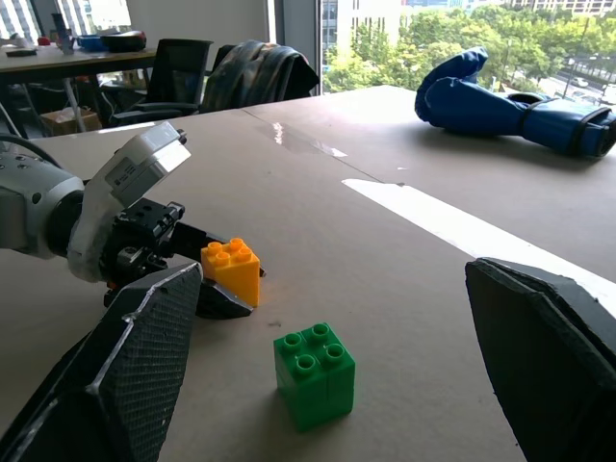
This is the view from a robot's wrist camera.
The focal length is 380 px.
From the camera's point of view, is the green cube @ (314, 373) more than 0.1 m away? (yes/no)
Yes

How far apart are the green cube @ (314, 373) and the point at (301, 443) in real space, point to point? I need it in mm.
38 mm

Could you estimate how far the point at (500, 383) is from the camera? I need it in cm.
8.3 cm

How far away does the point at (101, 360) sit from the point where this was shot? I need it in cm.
6.1 cm

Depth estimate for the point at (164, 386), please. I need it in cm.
7.7 cm

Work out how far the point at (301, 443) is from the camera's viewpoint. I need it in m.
0.185 m

